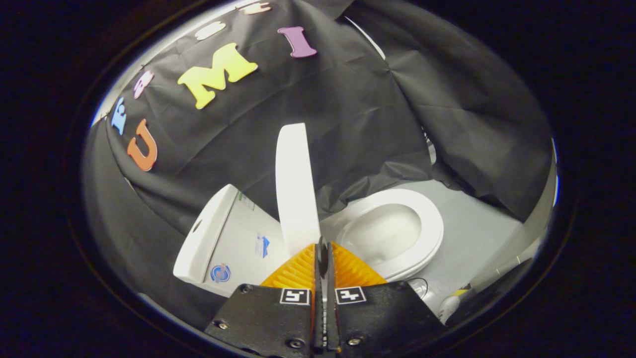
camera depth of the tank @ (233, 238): 31.2 centimetres.
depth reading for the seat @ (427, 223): 34.9 centimetres.
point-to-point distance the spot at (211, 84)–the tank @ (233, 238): 85.2 centimetres.
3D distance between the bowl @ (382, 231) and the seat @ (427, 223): 21.5 centimetres.
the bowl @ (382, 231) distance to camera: 53.8 centimetres.
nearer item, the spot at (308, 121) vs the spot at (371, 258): The spot at (371, 258).
